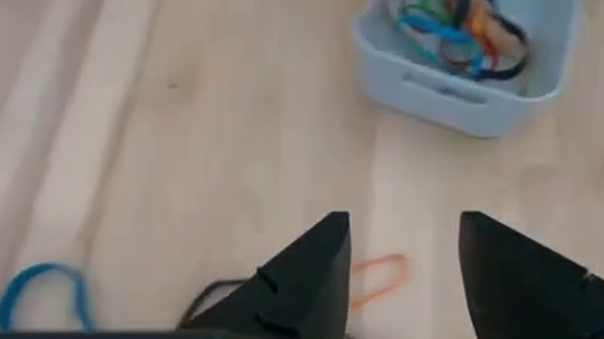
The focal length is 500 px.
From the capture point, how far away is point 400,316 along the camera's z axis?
32.9cm

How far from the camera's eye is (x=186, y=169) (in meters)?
0.37

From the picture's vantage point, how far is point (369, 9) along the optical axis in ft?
1.12

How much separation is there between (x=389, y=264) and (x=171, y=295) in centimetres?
14.7

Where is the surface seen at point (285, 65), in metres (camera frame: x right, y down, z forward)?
(-0.012, -0.083, 0.394)

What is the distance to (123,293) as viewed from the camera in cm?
34.6

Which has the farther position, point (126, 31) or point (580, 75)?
point (126, 31)

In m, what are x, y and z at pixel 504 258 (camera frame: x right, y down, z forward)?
(0.033, 0.015, 0.079)

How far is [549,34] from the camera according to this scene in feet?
1.13

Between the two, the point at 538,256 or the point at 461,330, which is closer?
the point at 538,256

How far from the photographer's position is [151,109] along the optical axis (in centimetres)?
38.8

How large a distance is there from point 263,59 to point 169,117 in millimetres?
85

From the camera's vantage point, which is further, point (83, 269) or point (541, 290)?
point (83, 269)

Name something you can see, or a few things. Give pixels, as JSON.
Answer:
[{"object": "orange band", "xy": [375, 273]}]

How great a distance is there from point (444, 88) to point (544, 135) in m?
0.11

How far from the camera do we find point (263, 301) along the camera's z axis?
0.07m

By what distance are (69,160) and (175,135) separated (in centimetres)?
7.7

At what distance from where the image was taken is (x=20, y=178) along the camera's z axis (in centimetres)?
37.6
